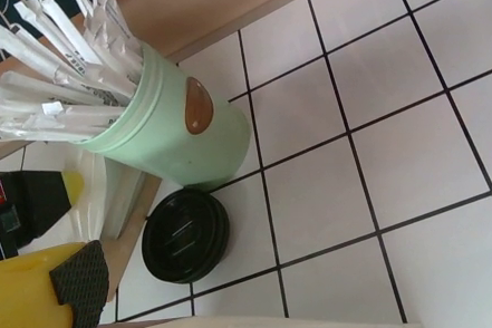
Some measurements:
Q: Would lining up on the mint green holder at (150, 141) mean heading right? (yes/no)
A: no
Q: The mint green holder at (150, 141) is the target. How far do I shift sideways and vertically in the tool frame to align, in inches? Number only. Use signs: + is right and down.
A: -5.4, 4.9
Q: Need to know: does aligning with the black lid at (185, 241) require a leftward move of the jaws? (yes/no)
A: yes
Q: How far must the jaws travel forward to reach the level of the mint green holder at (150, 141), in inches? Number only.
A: 10.0
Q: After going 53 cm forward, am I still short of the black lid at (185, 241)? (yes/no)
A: no
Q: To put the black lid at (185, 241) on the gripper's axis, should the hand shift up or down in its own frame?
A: down
